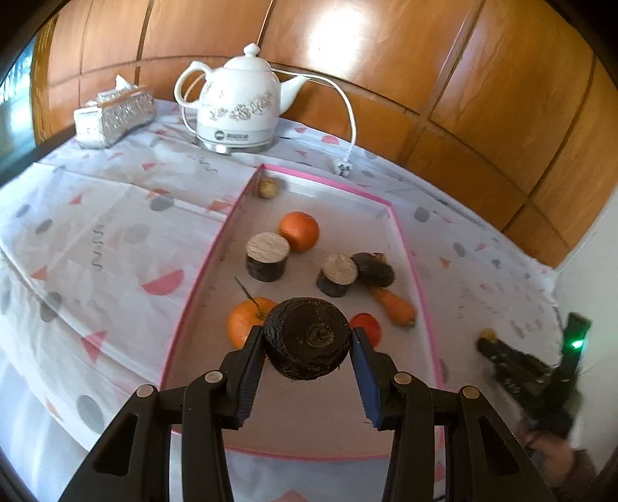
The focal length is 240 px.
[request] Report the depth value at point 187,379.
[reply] 5.1 inches
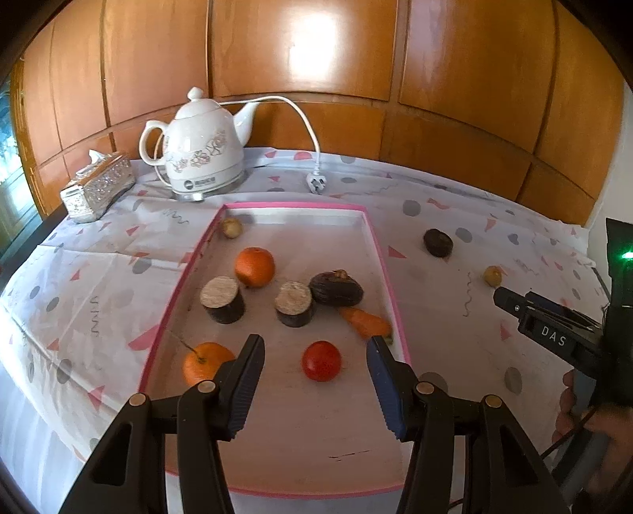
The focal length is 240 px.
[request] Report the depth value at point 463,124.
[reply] 14.4 inches
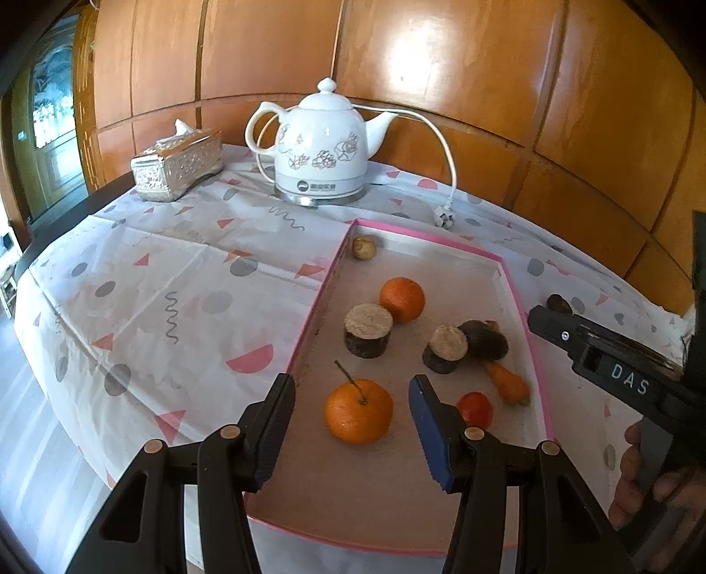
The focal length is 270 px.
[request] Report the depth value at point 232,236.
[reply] 12.0 inches
